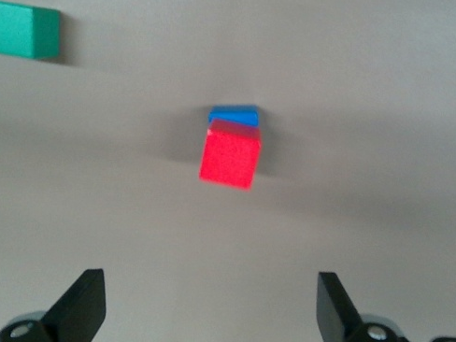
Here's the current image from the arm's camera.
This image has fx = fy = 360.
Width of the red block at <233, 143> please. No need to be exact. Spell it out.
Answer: Fifty millimetres.
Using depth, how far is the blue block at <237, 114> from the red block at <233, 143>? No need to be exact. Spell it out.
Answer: Fifty-three millimetres.
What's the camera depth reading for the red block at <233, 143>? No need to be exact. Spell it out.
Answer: Three hundred twenty-three millimetres.
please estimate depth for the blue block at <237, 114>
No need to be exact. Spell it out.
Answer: Three hundred sixty-seven millimetres.
